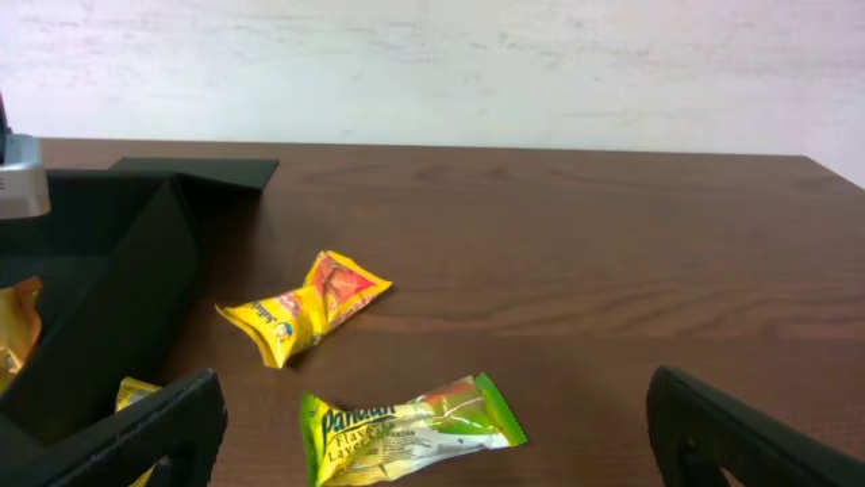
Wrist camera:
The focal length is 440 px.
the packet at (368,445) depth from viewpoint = 0.23 m
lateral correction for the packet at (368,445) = left
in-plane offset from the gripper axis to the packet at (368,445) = 0.03 m to the left, 0.12 m down
